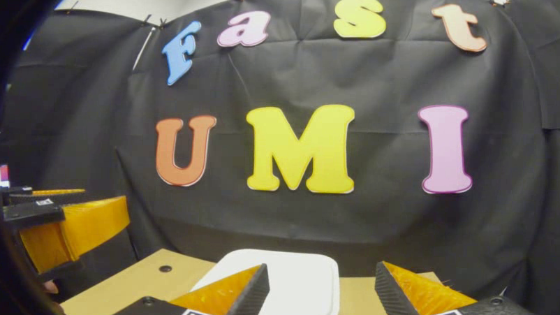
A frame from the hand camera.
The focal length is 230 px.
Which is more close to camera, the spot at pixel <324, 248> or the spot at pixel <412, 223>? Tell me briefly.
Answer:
Should be the spot at pixel <412, 223>.
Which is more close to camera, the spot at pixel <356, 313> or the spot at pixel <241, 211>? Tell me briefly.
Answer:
Should be the spot at pixel <356, 313>.
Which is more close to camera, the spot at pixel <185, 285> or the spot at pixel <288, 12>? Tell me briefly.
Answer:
Should be the spot at pixel <185, 285>.
